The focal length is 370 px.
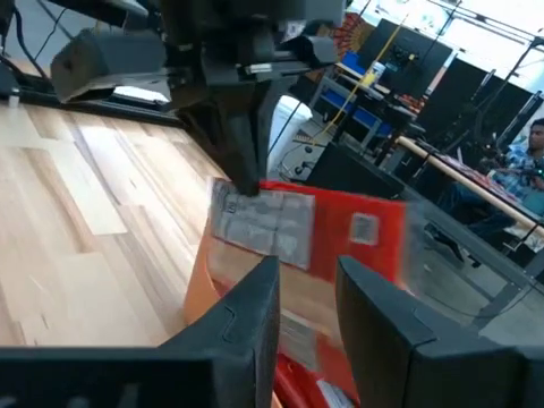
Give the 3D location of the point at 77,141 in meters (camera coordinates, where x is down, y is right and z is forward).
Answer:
(-0.093, -0.287, 0.545)

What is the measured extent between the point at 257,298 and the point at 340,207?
122 mm

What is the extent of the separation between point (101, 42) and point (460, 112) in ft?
12.24

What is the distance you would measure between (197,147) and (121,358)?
72.2 centimetres

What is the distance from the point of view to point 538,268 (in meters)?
2.15

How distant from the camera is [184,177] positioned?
23.90 inches

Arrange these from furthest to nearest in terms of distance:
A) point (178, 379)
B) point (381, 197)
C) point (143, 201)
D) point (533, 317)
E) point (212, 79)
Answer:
point (533, 317), point (381, 197), point (143, 201), point (212, 79), point (178, 379)

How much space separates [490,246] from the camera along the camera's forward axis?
2.36 meters

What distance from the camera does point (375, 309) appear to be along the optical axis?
2.91 inches

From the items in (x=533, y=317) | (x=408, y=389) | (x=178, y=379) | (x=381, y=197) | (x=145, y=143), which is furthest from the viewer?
(x=533, y=317)

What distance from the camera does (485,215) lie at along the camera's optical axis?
8.323 ft

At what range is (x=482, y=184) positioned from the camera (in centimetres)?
235.1

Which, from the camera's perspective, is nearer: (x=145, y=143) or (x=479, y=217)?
(x=145, y=143)

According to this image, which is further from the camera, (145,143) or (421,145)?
(421,145)

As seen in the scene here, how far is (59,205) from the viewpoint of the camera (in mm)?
415

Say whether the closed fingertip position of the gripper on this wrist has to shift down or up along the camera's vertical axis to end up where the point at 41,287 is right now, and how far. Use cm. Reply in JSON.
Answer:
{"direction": "down", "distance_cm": 5.4}

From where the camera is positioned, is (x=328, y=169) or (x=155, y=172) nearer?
(x=155, y=172)

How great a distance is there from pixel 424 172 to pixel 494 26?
2.02 meters

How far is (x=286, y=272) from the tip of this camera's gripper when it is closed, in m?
0.11

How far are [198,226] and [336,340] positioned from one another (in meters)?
0.35

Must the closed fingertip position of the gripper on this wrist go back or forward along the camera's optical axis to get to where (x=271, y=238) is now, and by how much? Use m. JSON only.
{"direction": "forward", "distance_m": 0.113}

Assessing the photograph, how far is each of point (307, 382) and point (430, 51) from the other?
2840mm

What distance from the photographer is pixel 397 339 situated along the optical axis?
65 mm

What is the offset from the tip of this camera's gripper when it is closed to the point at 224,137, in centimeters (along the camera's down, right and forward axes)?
(-5.9, -4.0, 11.4)

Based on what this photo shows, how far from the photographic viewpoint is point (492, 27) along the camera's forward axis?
348.7 centimetres

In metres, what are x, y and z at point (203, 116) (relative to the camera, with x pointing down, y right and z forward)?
(-0.053, -0.041, 0.222)

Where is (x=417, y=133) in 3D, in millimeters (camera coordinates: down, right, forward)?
(-561, 1153, 2896)
